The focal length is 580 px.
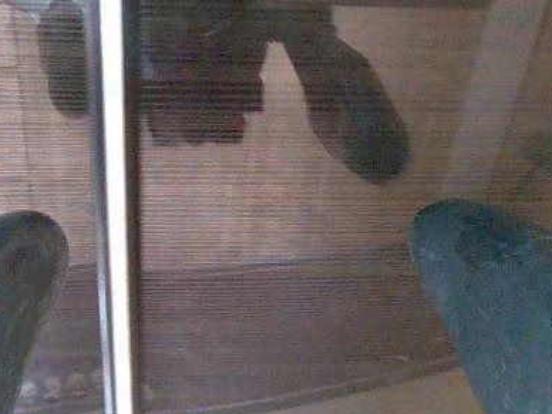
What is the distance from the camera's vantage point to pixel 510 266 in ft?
0.258

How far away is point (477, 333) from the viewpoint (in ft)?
0.278

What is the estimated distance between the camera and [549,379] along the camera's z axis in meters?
0.069

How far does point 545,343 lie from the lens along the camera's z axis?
0.230 feet

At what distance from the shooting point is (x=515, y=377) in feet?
0.249

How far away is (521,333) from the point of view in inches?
2.91
